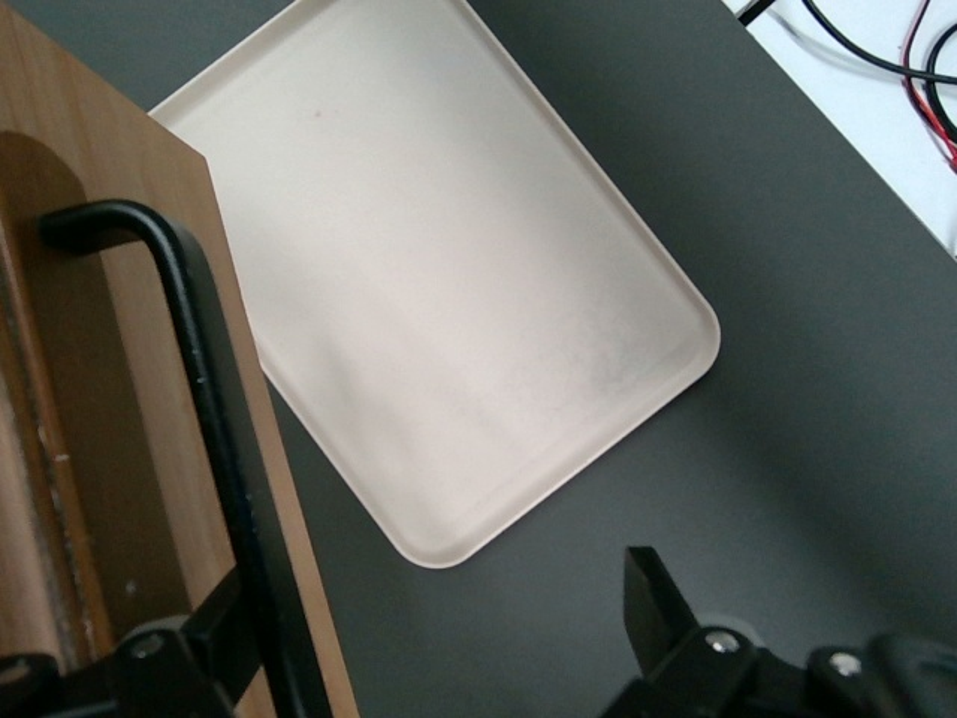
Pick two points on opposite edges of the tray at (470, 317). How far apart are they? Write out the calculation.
Physical size ≈ 38.7 cm
Edge pixels: (251, 37), (582, 465)
Size in the image = √((582 − 251)² + (465 − 37)²) = 541 px
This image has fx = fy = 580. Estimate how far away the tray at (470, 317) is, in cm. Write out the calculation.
Depth = focal length × physical size / size in the image = 580 × 38.7 / 541 = 41.5 cm
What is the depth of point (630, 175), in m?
0.411
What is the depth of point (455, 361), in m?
0.406
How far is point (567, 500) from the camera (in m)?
0.402
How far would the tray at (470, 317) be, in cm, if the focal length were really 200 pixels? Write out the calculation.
Depth = focal length × physical size / size in the image = 200 × 38.7 / 541 = 14.3 cm
